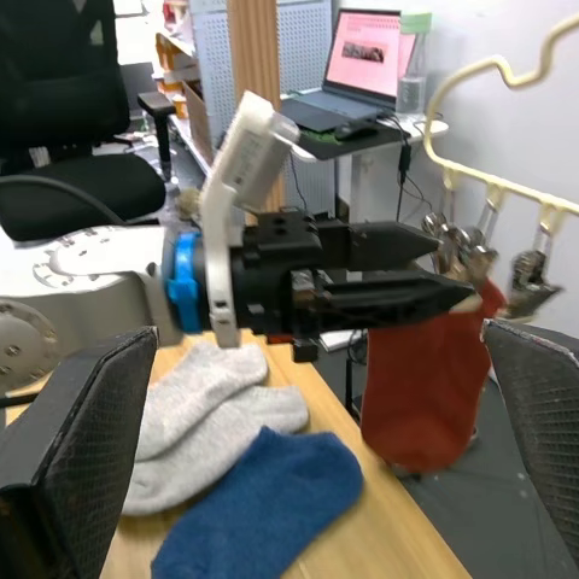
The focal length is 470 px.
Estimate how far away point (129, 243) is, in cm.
22.5
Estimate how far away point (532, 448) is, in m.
0.09
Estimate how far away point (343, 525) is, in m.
0.37
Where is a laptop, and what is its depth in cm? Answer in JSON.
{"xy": [369, 51], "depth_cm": 127.7}
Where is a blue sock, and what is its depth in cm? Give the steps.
Location: (292, 485)
Edges: (220, 483), (296, 558)
Size in pixels = √((296 − 220)² + (558 − 483)²) = 107 px
True size ≈ 8.6 cm
Depth = focal length × true size ÷ size in pixels = 470 × 8.6 ÷ 107 = 37.8 cm
